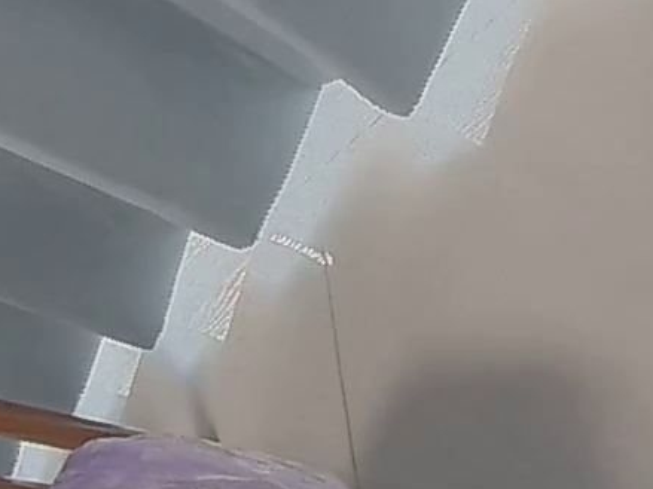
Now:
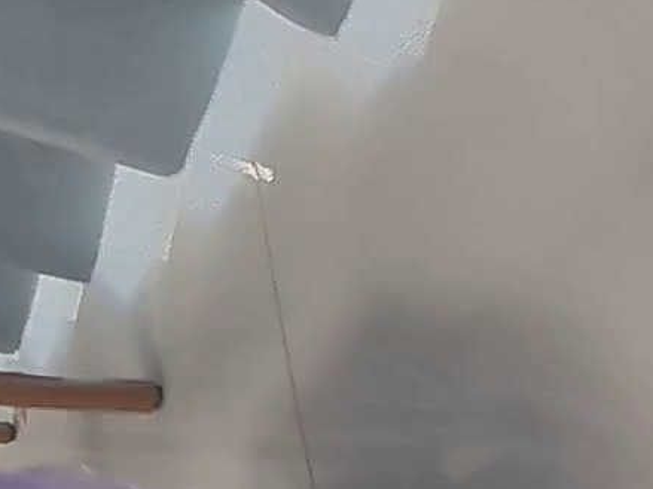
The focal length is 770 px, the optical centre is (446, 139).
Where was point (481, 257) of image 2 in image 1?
[537, 315]
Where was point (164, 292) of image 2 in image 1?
[222, 365]
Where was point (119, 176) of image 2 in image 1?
[192, 245]
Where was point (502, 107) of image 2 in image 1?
[559, 179]
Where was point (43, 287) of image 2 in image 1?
[106, 351]
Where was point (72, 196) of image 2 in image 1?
[146, 262]
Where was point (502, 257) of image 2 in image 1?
[557, 314]
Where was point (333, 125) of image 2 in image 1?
[400, 200]
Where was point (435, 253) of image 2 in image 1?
[493, 312]
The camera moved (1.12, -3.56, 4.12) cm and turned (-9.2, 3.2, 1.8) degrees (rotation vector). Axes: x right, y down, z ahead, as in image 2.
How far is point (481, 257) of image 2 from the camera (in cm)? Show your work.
Same point in image 1: (537, 315)
Lens distortion: small
With the camera's turn undone = (537, 315) rotated by (9.2, -3.2, -1.8) degrees = (495, 186)
Parallax in y = 186 - 257 = -71 px
Pixels from centre = 186 - 139 = 47 px
Depth = (focal length · move down - pixels from centre · move ahead) / parallax = (770 · (-3.56) - 47 · 4.12) / (-71) = (-2741.2 - 193.64) / (-71) = -2934.84 / (-71) = 41.3 cm
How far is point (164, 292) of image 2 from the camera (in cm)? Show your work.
Same point in image 1: (222, 365)
Lens distortion: too large to triangulate
Depth ≈ 62.5 cm
